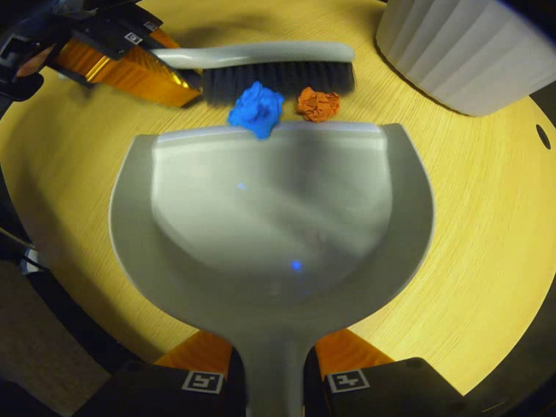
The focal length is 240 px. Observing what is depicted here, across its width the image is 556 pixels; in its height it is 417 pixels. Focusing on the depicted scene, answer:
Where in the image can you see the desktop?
(476, 249)

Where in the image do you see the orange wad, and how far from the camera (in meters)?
(319,104), 0.174 meters

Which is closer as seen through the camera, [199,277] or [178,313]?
[178,313]

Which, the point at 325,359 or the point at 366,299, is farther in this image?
the point at 366,299

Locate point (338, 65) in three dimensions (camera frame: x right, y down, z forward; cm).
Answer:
(5.4, -14.2, 16.6)

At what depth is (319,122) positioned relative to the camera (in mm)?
179

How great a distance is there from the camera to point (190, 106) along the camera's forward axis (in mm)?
202

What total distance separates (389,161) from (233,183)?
0.129 m

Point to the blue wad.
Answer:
(256,109)

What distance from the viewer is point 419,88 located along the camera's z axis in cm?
19.3

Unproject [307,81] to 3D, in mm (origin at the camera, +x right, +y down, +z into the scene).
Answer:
(26, -123, 173)

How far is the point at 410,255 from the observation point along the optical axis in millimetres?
129

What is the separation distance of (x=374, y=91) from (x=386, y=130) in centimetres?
6.3

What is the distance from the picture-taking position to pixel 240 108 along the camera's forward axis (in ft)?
0.538

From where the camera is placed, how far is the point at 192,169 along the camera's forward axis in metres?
0.180

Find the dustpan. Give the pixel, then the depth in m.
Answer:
(270, 221), 0.173 m

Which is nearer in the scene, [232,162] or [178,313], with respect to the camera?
[178,313]

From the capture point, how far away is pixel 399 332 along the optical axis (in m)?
0.163

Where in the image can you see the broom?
(256, 64)

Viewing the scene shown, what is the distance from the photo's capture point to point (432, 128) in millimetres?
190

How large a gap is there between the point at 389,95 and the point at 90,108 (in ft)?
1.206

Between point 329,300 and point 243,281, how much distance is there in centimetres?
6.3
